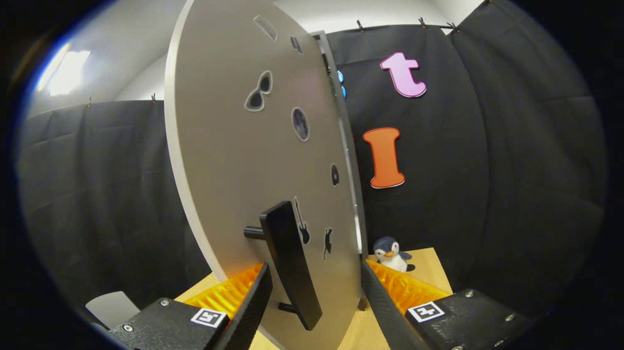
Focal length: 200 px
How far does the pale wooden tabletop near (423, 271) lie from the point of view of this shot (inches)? around 24.0 in
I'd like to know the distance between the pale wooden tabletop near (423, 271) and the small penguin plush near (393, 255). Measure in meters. around 0.186 m
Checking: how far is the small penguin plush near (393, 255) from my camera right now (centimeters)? around 60.9 cm
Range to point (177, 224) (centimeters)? around 104.6 cm
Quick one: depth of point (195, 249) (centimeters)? around 108.0 cm
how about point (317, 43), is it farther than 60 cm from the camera no
